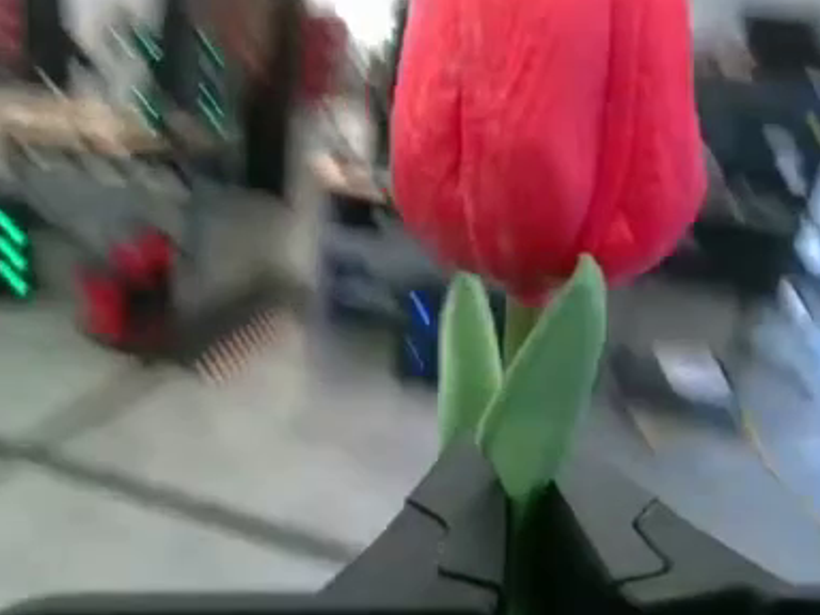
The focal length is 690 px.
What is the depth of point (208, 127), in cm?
359.4
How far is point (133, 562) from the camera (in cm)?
181.7
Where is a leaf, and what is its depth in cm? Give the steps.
Pixel: (530, 421)
Opposite edges: (515, 360), (587, 397)
Apparent size = √((587 − 515)² + (397 − 360)²) = 81 px
True size ≈ 1.1 cm
Depth = focal length × true size / apparent size = 690 × 1.1 / 81 = 9.4 cm
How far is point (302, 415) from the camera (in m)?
2.66
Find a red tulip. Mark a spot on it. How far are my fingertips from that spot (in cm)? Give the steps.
Where the fingertips would meet: pixel (502, 445), depth ≈ 10.9 cm
Red tulip: pixel (545, 142), depth ≈ 9.4 cm
Forward = object depth − fingertip depth = 9.4 − 10.9 = -1.5 cm
Right of the fingertips ≈ 0.4 cm
Down from the fingertips ≈ -4.4 cm
Straight-line distance = √(forward² + right² + down²) = √((-1.5)² + 0.4² + (-4.4)²) = 4.7 cm
